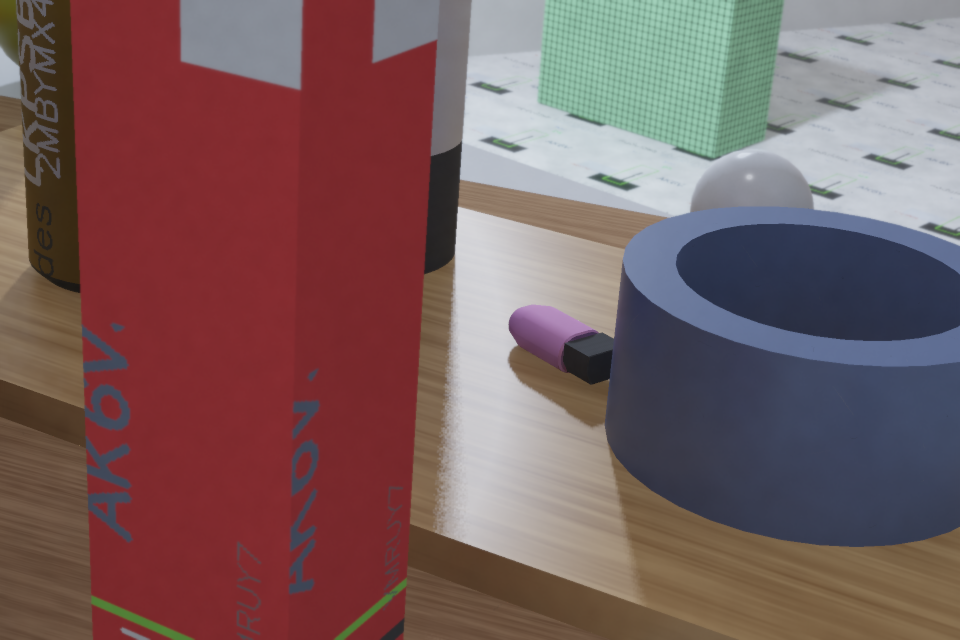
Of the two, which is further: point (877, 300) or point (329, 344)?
point (877, 300)

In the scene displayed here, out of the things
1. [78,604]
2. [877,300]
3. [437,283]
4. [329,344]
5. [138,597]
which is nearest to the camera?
[329,344]

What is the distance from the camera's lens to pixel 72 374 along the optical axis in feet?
1.483

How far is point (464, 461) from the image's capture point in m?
0.422

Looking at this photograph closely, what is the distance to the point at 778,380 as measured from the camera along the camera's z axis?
38.2cm

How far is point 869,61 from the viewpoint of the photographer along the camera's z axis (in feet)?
12.441

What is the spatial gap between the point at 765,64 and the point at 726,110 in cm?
13.3

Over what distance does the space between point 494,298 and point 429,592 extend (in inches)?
5.87

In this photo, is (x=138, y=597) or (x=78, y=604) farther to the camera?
(x=78, y=604)

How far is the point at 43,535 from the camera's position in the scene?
0.399 m

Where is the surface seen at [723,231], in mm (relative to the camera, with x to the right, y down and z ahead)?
(66, -24, 452)

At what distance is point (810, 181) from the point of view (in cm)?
298.8

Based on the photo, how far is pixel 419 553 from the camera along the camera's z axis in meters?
0.395

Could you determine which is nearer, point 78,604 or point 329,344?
point 329,344

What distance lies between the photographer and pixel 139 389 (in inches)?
10.98

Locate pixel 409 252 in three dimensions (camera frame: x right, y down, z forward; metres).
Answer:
(-0.012, -0.012, 0.283)

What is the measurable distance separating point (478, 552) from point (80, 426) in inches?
4.72

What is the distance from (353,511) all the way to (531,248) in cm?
27.9

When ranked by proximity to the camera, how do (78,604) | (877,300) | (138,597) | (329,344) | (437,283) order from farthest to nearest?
(437,283) > (877,300) > (78,604) > (138,597) > (329,344)

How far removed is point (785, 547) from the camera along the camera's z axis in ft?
1.295

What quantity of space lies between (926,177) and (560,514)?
2787 millimetres

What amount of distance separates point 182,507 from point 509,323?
21.3 centimetres

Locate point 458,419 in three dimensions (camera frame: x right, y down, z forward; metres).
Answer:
(-0.006, 0.027, 0.443)
